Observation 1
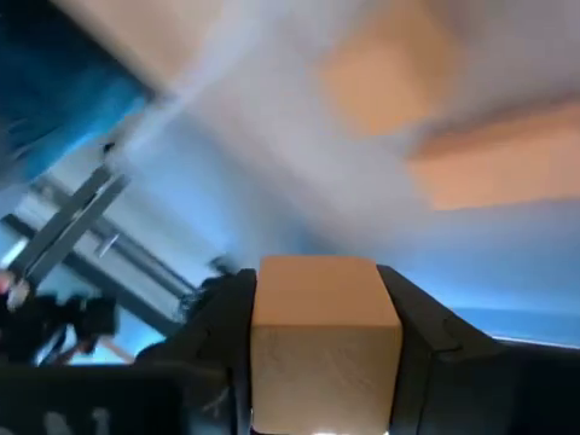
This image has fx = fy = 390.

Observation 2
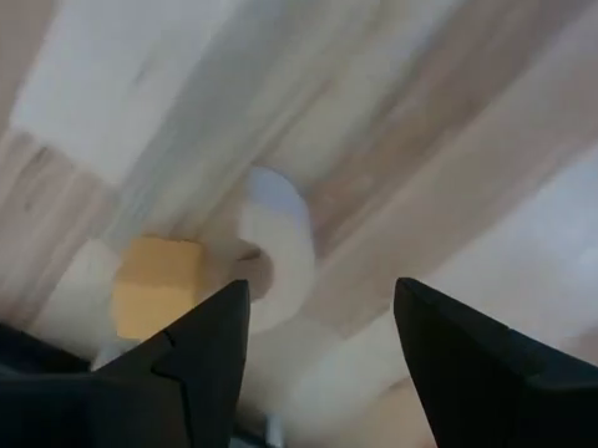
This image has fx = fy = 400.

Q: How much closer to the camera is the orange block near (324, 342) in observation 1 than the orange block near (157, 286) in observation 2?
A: 78 mm.
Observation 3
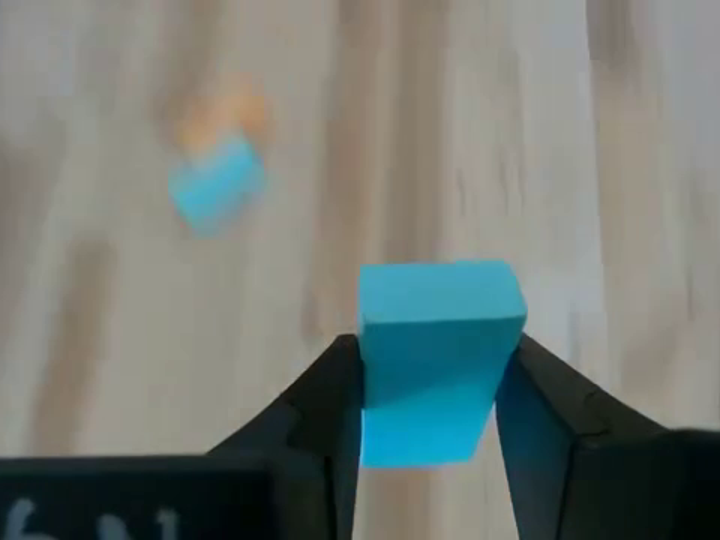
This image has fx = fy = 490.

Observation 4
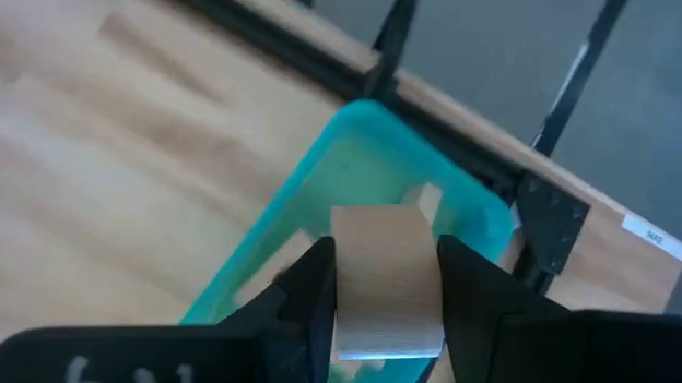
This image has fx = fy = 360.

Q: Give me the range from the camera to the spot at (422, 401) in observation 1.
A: Approximately 66 mm.
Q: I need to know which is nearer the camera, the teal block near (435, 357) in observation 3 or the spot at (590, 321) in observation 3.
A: The teal block near (435, 357) in observation 3.
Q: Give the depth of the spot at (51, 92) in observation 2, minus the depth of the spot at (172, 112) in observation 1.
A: -105 mm.
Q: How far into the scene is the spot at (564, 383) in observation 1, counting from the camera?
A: Approximately 39 mm.
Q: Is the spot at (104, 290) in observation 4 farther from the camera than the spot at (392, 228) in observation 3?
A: No.
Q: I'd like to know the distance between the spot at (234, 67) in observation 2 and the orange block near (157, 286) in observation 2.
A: Approximately 84 mm.
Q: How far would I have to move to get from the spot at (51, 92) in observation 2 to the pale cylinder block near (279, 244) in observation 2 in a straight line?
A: Approximately 98 mm.
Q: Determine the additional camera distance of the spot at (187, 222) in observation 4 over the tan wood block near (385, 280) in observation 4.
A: Approximately 156 mm.
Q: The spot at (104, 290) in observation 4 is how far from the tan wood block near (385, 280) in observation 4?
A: Approximately 232 mm.
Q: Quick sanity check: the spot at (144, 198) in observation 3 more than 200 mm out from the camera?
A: Yes.
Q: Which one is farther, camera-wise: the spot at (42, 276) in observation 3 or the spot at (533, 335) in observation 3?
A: The spot at (42, 276) in observation 3.
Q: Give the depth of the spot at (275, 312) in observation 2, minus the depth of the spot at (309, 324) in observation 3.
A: -133 mm.
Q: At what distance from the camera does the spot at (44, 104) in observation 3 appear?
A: Approximately 366 mm.
